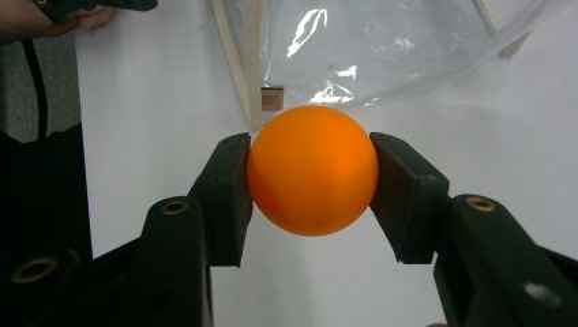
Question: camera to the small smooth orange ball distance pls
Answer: 9 cm

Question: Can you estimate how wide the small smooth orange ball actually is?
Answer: 4 cm

